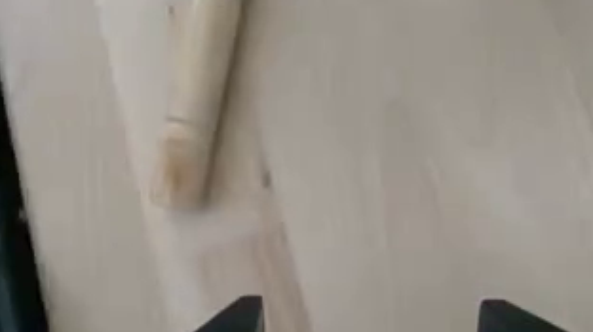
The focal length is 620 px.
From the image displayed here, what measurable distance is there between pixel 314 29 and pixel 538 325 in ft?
0.428

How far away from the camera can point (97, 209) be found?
0.215 m

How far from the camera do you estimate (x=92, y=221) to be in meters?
0.215

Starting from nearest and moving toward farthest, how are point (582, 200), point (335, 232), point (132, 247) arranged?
point (582, 200) → point (335, 232) → point (132, 247)

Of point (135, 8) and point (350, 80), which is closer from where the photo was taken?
point (350, 80)

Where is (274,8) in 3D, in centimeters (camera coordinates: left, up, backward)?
(0.7, 5.0, -20.4)

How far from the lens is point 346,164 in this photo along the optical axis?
0.188 m

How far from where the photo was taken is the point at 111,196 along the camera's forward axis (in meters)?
0.214

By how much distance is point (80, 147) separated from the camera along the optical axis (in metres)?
0.221

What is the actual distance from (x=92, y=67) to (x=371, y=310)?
129 millimetres

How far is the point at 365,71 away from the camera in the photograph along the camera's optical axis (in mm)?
190

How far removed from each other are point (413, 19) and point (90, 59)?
114mm

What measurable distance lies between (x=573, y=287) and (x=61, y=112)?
0.178 meters

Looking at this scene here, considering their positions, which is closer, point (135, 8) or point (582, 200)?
point (582, 200)

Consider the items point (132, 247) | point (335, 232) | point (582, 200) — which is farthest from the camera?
point (132, 247)

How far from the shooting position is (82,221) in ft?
0.708

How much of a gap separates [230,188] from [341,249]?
0.041 metres

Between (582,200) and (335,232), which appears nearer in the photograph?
(582,200)

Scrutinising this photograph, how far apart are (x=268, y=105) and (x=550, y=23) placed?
0.086 metres

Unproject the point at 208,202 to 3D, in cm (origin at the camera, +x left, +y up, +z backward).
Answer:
(2.8, -1.2, -20.1)

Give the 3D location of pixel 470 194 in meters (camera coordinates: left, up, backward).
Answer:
(-0.050, -0.008, -0.175)

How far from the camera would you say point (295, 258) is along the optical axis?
7.43 inches

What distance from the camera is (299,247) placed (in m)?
0.189
